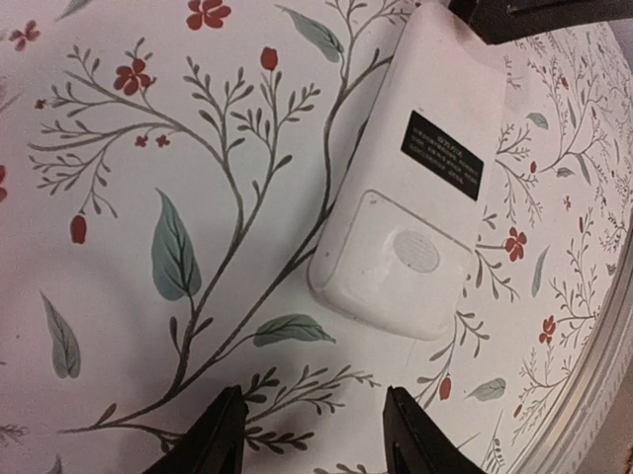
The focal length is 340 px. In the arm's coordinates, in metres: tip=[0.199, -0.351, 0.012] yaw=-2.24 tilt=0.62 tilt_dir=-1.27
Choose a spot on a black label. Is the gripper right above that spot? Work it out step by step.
Black label: pixel (427, 143)
Spot straight below the gripper: (301, 392)
Gap right in the image ≈ 0.037 m
Gap up in the image ≈ 0.083 m
Image right, in the arm's axes = (cos(yaw), sin(yaw)) = (cos(-2.24), sin(-2.24)) = (-0.620, -0.784)
Image up, in the arm's axes = (-sin(yaw), cos(yaw)) = (0.784, -0.620)
Move = gap right × image right + gap up × image up = 0.037 × (-0.620, -0.784) + 0.083 × (0.784, -0.620) = (0.042, -0.080) m
Target = tip + move = (0.199, -0.351) + (0.042, -0.080) = (0.241, -0.431) m
Length of the move = √(0.042² + (-0.080)²) = 0.090 m
Lined up (within 0.02 m)? 0.090 ≥ 0.02, so no
